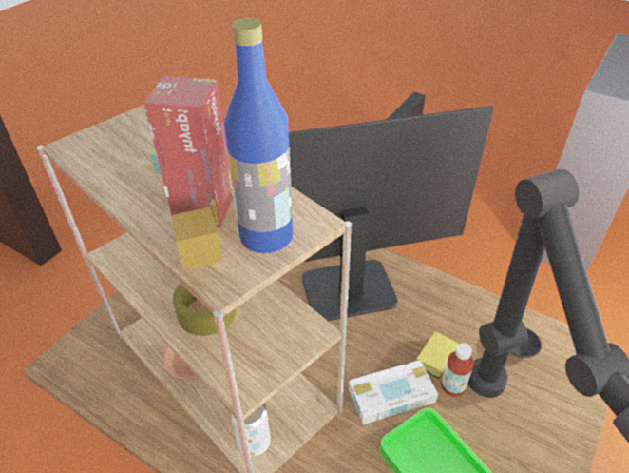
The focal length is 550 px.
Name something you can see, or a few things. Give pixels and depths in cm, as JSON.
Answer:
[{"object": "tray", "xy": [442, 470], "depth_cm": 106.5}, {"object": "monitor", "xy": [386, 194], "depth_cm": 120.5}, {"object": "box", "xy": [191, 145], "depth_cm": 69.8}]

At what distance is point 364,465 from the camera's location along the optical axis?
1.077 m

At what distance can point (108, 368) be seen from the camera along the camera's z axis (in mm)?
1244

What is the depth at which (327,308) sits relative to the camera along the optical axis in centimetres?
135.0

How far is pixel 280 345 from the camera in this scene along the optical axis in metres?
0.955

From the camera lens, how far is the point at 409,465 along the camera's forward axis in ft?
3.519

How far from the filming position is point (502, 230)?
2488 mm

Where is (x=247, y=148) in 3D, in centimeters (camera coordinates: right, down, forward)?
(-7.8, -10.1, 63.5)

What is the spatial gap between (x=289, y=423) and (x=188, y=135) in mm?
683

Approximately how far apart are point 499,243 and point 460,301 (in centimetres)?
115.5

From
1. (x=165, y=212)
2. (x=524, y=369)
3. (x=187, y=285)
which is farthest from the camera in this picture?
(x=524, y=369)

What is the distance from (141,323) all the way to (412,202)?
27.70 inches

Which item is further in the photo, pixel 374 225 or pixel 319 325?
pixel 374 225

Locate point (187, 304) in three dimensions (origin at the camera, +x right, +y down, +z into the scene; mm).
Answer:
(-234, 124, 1013)

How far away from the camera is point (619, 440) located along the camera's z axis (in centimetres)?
176.3

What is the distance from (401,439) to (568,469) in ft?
1.071

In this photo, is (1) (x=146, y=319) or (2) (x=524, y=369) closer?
(1) (x=146, y=319)

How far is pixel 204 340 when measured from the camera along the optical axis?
96.5 cm
